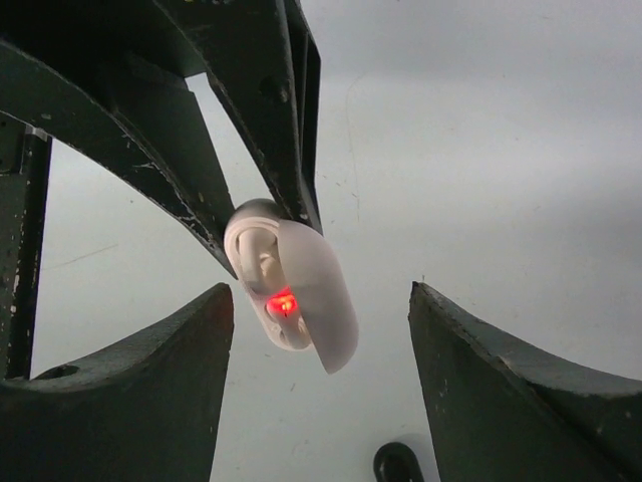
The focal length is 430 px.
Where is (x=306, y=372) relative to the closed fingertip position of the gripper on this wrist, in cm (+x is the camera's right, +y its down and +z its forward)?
(-1.4, 10.4, 25.1)

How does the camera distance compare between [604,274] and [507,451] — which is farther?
[604,274]

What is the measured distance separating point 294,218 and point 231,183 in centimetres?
30.4

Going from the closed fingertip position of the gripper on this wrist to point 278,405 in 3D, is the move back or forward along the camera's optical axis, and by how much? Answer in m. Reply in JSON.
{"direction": "forward", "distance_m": 0.245}

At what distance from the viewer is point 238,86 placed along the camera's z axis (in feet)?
0.338

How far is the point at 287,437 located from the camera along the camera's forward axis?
15.33 inches

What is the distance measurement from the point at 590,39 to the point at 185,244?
0.490 metres

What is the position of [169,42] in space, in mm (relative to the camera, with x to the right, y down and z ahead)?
(-45, -58, 127)

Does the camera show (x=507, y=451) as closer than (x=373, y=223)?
Yes

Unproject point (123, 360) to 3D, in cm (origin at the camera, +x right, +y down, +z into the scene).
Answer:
(-3.7, 2.3, 8.1)

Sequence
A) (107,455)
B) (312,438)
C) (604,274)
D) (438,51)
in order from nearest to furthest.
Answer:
(107,455) → (312,438) → (604,274) → (438,51)

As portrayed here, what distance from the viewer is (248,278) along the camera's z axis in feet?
0.482

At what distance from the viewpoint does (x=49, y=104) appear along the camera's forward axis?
0.096 metres

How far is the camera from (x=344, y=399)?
0.397 meters

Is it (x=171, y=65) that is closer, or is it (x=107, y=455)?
(x=107, y=455)

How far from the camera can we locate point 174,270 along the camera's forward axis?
16.34 inches

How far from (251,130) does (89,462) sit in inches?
3.27

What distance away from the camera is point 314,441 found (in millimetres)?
389

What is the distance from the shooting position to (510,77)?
462 mm

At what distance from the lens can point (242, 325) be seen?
407 millimetres

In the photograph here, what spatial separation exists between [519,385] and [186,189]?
104 millimetres

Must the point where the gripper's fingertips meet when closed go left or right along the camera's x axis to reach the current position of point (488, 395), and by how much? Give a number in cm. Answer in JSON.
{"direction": "right", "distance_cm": 3.1}

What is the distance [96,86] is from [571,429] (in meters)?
0.113

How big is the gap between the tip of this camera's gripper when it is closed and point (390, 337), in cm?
27.7

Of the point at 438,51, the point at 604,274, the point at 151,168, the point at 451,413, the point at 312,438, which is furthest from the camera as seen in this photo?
the point at 438,51

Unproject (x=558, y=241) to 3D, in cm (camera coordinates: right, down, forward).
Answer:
(23.8, 0.1, 43.0)

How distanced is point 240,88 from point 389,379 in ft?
1.148
